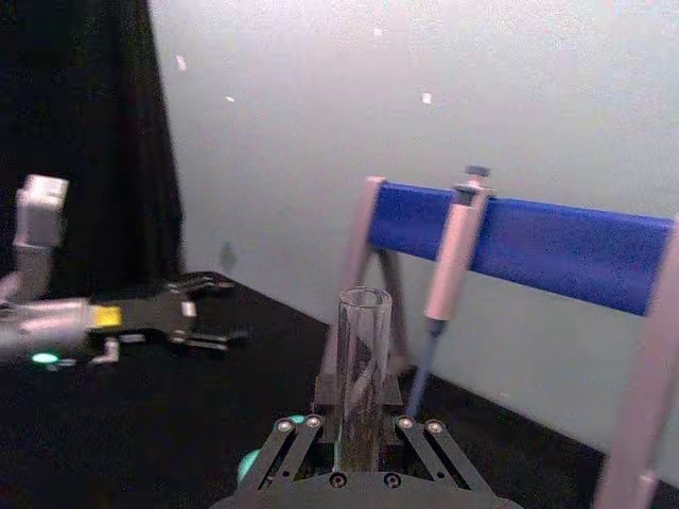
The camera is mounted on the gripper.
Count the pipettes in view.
One pipette
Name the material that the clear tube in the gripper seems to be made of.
Clear glass or plastic
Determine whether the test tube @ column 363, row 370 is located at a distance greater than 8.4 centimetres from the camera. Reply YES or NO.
YES
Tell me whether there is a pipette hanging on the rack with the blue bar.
Yes, a pipette is hanging on the rack.
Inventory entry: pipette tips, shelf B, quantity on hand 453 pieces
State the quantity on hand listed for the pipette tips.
453 pieces
